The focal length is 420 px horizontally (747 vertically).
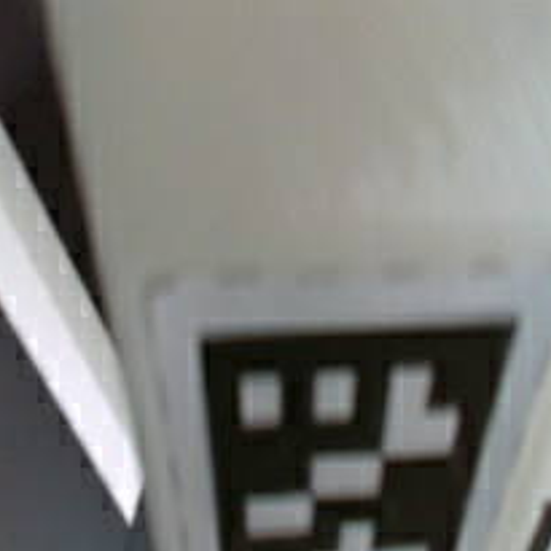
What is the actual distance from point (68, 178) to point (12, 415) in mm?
97

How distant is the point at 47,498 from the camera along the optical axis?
0.283 metres

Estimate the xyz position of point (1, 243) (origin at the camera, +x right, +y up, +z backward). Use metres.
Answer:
(-0.128, 0.009, -0.200)

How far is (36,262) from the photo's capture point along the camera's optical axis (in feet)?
0.680

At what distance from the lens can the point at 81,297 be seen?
0.237 meters

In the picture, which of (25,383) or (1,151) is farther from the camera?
(25,383)

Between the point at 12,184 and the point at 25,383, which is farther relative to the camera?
the point at 25,383

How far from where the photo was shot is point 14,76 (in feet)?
0.694

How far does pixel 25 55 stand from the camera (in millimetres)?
210

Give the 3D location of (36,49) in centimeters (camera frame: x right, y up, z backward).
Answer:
(-11.8, 6.3, -21.0)

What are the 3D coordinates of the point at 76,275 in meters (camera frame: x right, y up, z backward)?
(-0.111, 0.000, -0.239)

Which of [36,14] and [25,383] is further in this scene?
[25,383]

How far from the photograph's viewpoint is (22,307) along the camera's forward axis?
0.211m

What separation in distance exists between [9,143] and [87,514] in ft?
0.498

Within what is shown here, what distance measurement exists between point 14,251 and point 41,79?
51mm

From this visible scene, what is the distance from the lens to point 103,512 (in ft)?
0.971

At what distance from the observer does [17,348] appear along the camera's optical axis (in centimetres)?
25.1

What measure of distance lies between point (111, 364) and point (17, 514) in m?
0.103

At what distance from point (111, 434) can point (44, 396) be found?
5.4 cm

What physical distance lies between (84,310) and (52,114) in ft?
0.198

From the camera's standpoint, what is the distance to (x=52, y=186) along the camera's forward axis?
23.0cm
